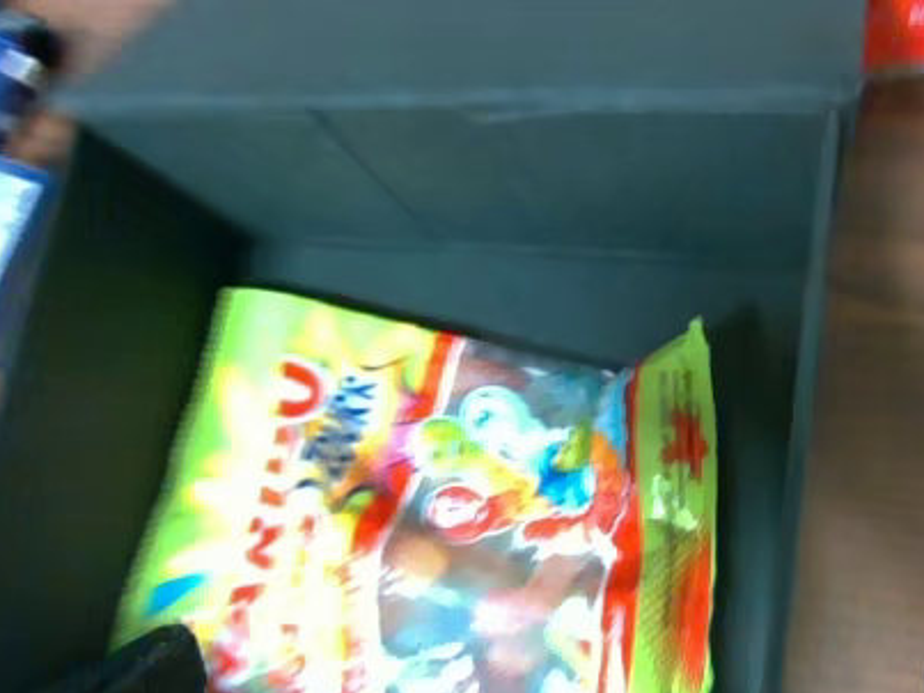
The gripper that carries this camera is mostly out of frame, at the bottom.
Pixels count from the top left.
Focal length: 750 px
In the left-right direction, how far is the container near (523, 173) from the fingers in cm?
Answer: 0.9 cm to the left.
how much left or right till im lined up with the Haribo bag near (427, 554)
Answer in cm.
Answer: 3.6 cm to the left.
Please report the distance between the lens and the container near (523, 173). Answer in cm.
Answer: About 18.7 cm.
